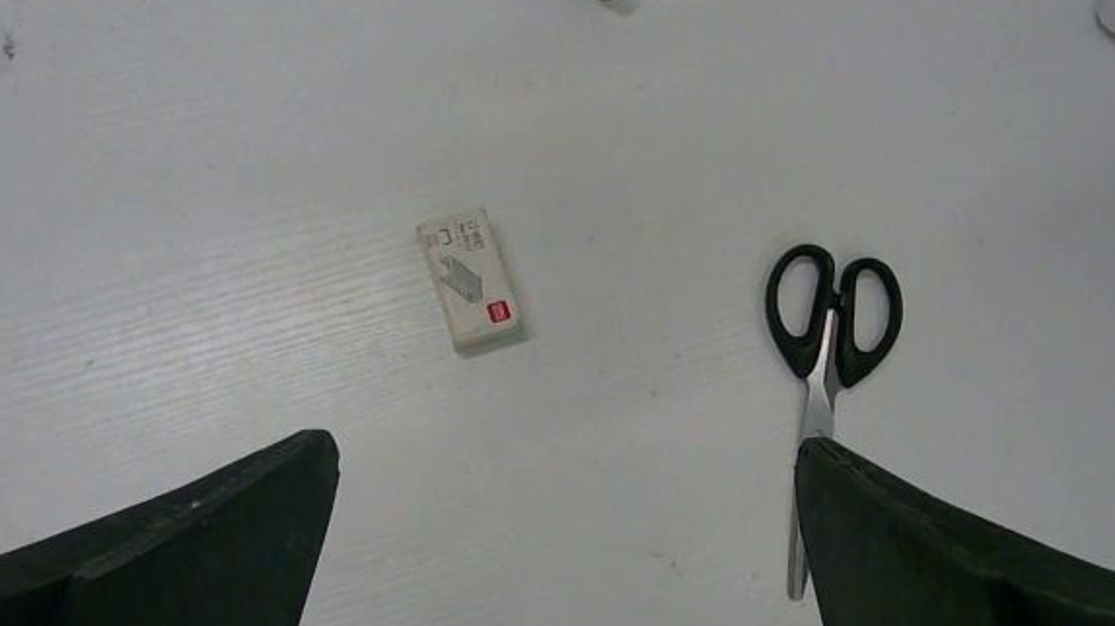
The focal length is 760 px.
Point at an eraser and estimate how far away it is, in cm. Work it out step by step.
Position in the image: (462, 251)
Opposite edges: (448, 216), (491, 341)
Apparent span = sqrt((491 - 448)^2 + (341 - 216)^2) = 132 px
Physical span: about 5.6 cm
Distance from the camera = focal length * physical span / apparent span = 760 * 5.6 / 132 = 32.2 cm
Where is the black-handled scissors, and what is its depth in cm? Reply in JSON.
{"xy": [824, 354], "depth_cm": 34.2}
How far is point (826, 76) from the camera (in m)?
0.374
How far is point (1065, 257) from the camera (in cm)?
37.5
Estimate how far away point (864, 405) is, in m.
0.345
